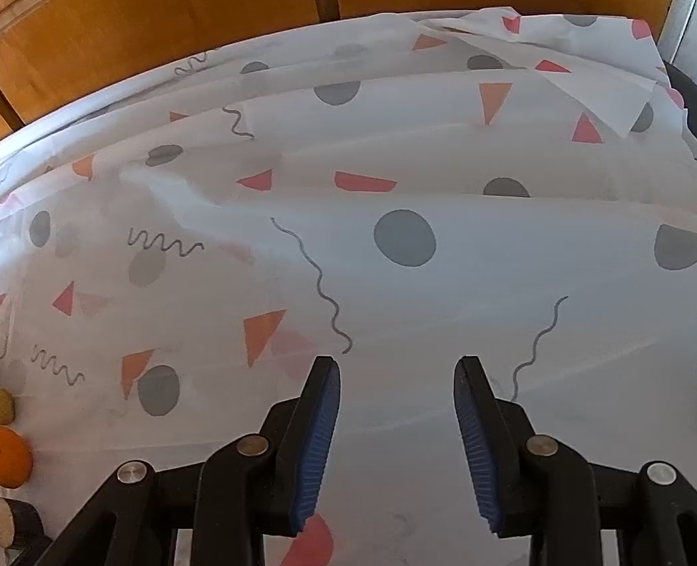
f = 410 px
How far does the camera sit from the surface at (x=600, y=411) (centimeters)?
Roughly 16.5 centimeters
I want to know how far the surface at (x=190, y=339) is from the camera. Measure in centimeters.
Roughly 22.0 centimeters
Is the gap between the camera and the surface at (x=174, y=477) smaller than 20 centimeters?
Yes
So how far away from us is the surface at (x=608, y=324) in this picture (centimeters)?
Roughly 17.4 centimeters
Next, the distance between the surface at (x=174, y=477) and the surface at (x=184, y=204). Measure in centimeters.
Roughly 21.1 centimeters
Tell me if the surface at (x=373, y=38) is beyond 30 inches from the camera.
No
